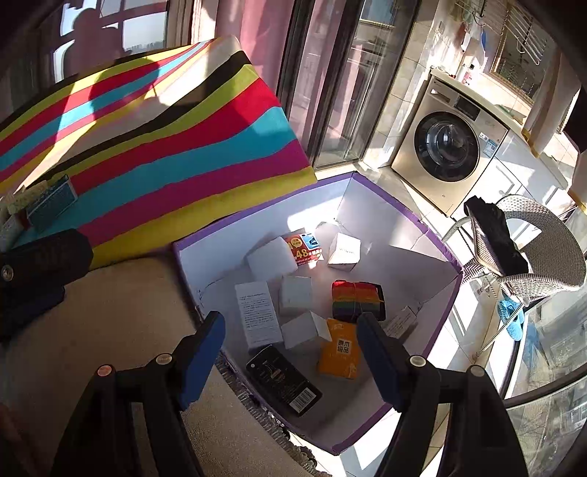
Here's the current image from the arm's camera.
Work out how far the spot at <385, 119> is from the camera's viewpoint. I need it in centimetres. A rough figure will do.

120 cm

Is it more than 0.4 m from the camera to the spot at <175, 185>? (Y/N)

N

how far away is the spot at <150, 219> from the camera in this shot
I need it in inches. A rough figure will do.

7 in

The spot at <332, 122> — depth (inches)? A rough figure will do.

46 in

